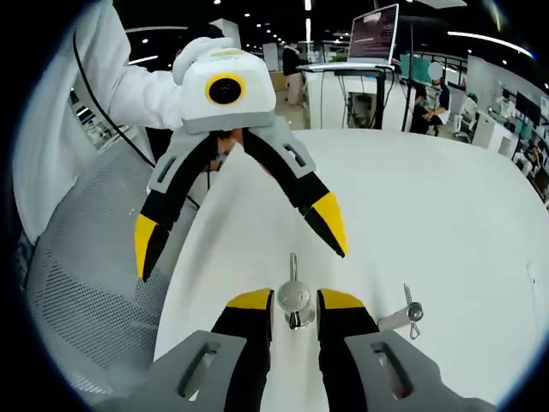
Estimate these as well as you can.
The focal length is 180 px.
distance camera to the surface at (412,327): 73 mm
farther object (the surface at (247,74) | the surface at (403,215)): the surface at (403,215)
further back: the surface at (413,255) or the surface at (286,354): the surface at (413,255)
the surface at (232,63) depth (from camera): 85 mm
